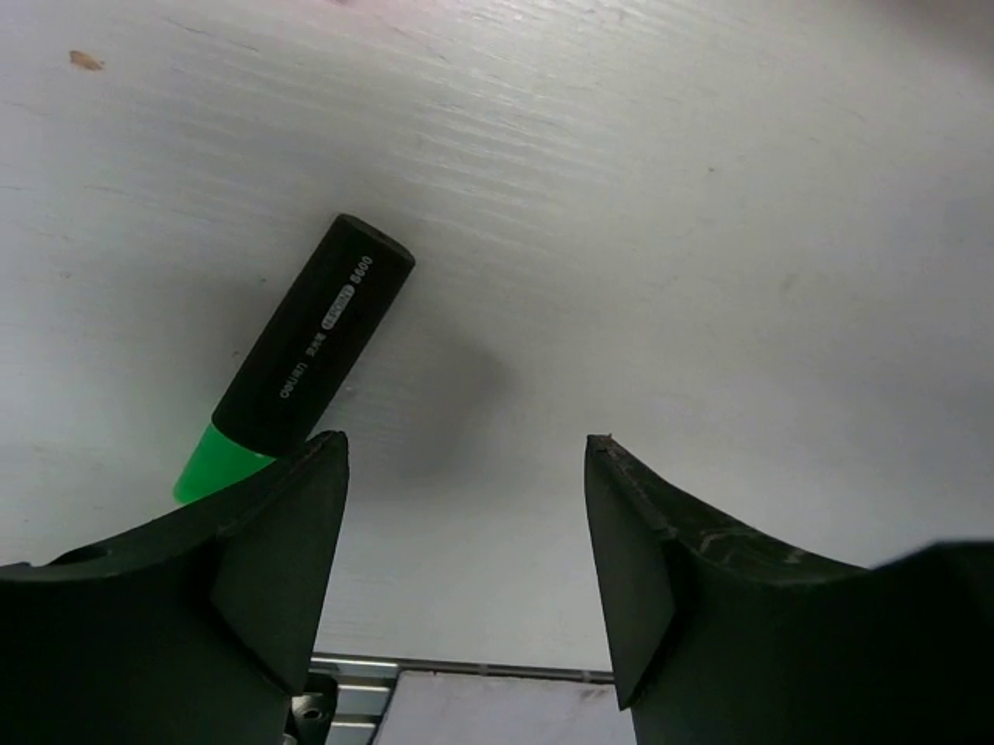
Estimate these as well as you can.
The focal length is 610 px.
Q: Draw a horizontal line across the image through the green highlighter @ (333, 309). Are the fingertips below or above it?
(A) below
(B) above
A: A
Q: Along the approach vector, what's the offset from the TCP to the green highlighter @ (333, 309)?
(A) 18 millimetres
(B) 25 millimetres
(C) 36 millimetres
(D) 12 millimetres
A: C
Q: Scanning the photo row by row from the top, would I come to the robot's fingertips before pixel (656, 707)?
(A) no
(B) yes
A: B
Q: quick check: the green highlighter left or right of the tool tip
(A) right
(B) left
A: B
